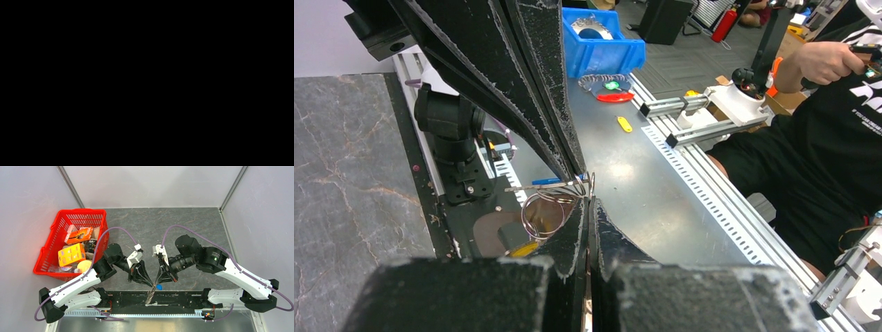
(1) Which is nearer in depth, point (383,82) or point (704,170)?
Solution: Point (383,82).
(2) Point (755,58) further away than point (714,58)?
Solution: Nope.
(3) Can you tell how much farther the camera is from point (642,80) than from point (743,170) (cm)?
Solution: About 165.1 centimeters.
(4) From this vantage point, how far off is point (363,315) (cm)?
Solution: About 3.0 centimeters.
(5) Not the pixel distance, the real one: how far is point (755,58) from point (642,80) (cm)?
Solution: About 179.0 centimeters.
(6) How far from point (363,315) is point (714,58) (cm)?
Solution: About 377.6 centimeters.
